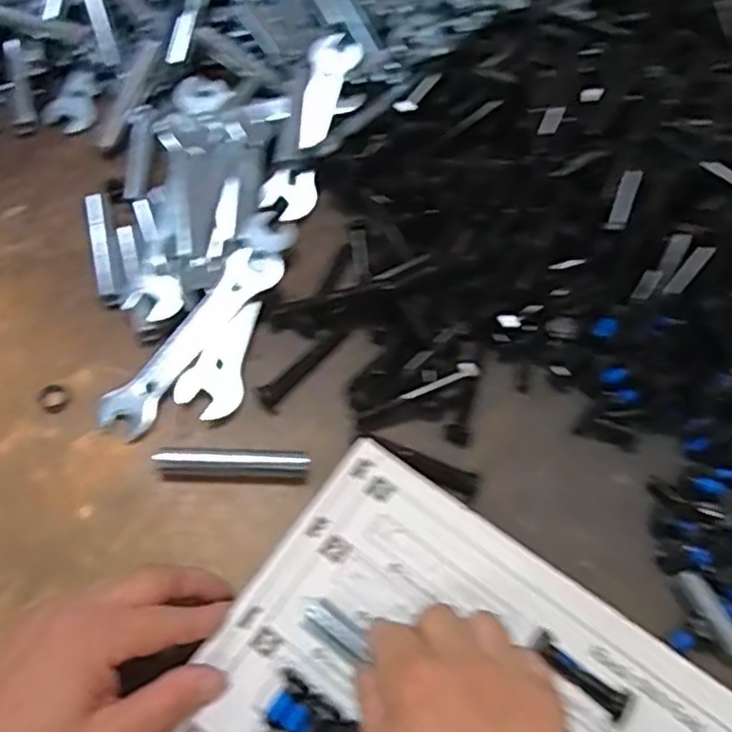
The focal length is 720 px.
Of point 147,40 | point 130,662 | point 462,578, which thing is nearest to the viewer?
point 130,662

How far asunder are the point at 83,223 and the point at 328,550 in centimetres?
29.4

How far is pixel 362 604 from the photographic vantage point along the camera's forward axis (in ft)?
1.27

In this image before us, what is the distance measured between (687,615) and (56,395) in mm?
394

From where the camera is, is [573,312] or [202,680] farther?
[573,312]

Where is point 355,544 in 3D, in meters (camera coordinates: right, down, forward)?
(-0.006, 0.099, 0.402)

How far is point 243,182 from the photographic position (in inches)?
20.60

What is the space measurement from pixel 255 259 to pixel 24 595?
0.805 feet

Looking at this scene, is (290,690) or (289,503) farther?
(289,503)

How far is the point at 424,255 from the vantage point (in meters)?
0.49

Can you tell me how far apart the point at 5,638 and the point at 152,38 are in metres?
0.46

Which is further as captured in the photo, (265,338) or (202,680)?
(265,338)

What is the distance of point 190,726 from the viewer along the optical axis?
0.35m

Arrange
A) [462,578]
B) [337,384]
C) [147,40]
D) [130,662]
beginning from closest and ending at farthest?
[130,662] < [462,578] < [337,384] < [147,40]

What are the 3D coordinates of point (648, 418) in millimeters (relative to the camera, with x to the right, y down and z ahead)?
(185, 34, 480)

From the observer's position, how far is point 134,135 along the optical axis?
544 mm

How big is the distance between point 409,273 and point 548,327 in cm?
9.8

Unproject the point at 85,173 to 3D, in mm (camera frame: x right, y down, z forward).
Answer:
(-213, -146, 533)

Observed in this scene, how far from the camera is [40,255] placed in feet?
1.63

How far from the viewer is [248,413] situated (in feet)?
1.49

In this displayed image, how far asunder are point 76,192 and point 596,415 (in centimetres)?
40.3

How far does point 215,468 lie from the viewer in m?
0.42

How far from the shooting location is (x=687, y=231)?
0.45m
